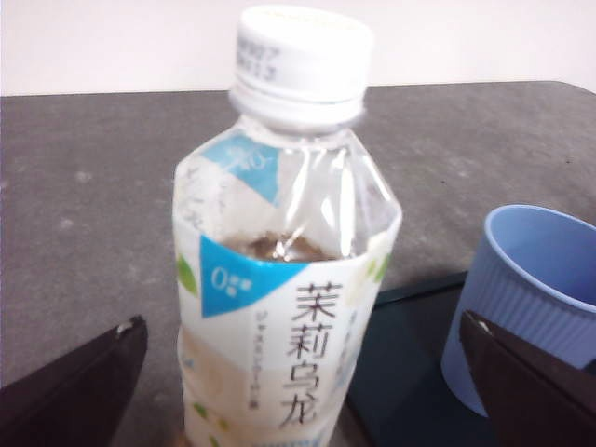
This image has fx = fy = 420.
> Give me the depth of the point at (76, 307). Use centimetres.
About 28.7 centimetres
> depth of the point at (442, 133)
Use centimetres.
About 61.3 centimetres
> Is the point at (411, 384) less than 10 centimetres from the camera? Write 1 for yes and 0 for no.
0
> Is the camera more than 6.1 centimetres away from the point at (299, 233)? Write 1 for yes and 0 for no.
1
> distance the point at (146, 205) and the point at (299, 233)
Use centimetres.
About 32.4 centimetres
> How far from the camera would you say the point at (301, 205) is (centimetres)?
About 9.8 centimetres
